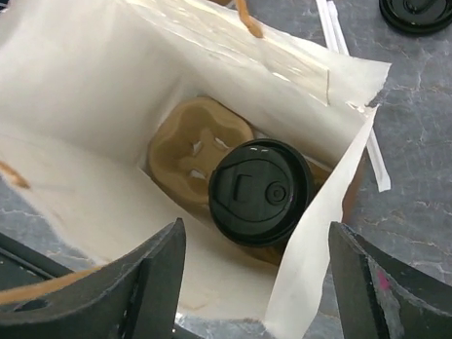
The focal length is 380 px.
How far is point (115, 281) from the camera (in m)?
0.09
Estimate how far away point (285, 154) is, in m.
0.30
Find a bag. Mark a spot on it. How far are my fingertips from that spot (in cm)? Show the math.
Where the fingertips would meet: at (256, 230), depth ≈ 14.9 cm
Bag: at (97, 47), depth ≈ 26.6 cm
Forward = object depth − fingertip depth = 26.6 − 14.9 = 11.7 cm
Right of the fingertips ≈ -11.3 cm
Down from the fingertips ≈ -11.2 cm
Straight-line distance = √(forward² + right² + down²) = √(11.7² + (-11.3)² + (-11.2)²) = 19.7 cm
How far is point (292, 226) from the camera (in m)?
0.29
